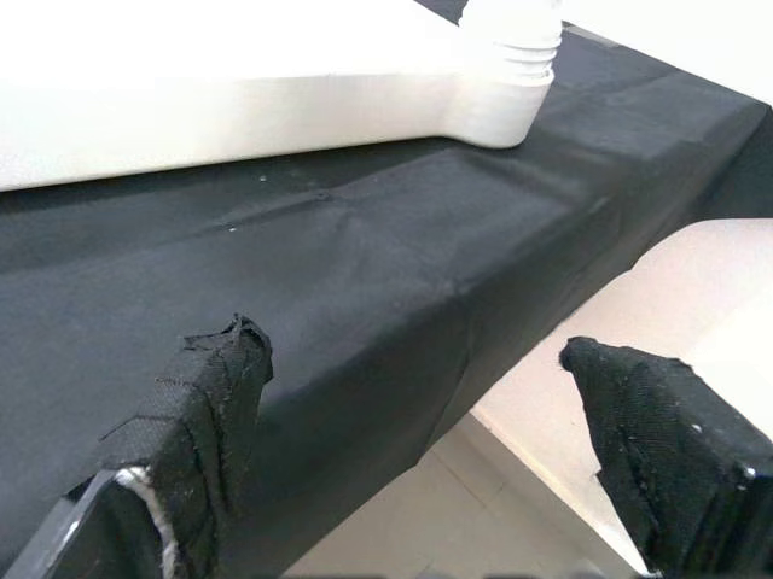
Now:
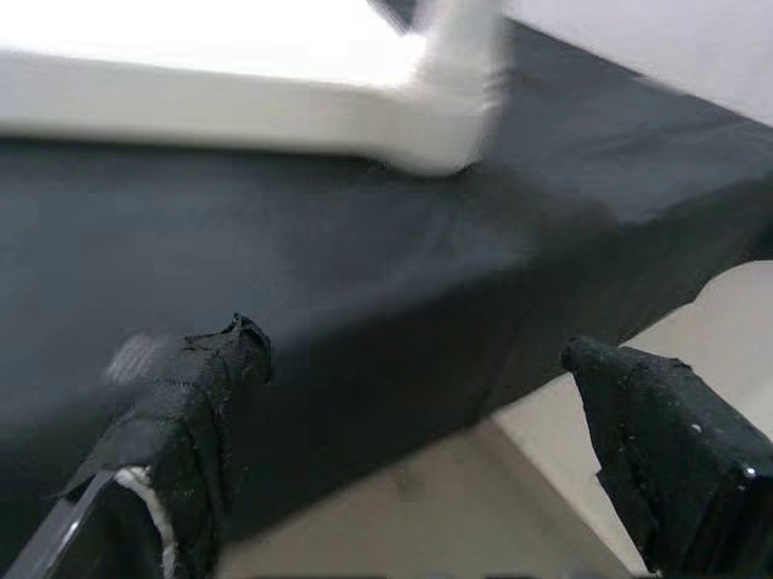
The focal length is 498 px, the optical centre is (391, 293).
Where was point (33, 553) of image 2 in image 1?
on the gripper
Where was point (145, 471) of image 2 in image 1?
on the gripper
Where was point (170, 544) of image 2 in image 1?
on the gripper
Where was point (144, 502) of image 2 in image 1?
on the gripper
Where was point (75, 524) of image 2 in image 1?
on the gripper
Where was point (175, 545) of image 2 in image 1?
on the gripper
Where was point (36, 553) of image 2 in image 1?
on the gripper
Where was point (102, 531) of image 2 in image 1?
on the gripper
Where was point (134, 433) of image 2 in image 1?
on the gripper
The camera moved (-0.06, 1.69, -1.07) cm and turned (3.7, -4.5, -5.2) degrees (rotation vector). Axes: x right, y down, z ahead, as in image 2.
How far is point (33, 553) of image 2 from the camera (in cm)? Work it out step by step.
Same point in image 1: it moves with the camera, so can't triangulate
Depth by eye ≈ 5.4 cm
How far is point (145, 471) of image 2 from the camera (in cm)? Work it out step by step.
Same point in image 1: it moves with the camera, so can't triangulate
Depth by eye ≈ 6.2 cm
